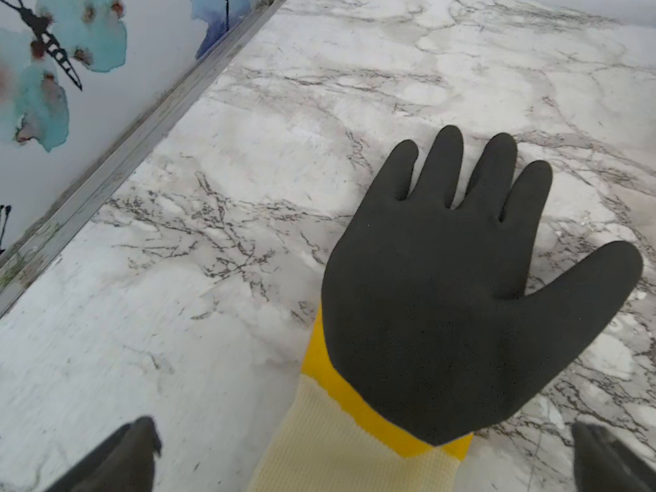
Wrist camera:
<question>Is distance camera to the surface at (x=629, y=196) smaller than 200 millimetres? Return a boolean.</question>
<answer>False</answer>
<question>Is distance camera to the surface at (x=528, y=392) smaller than 80 millimetres? Return a boolean.</question>
<answer>False</answer>
<question>Is distance camera to the surface at (x=378, y=44) smaller than 300 millimetres? Return a boolean.</question>
<answer>False</answer>
<question>Is distance camera to the surface at (x=399, y=432) smaller than 78 millimetres? Return a boolean.</question>
<answer>False</answer>
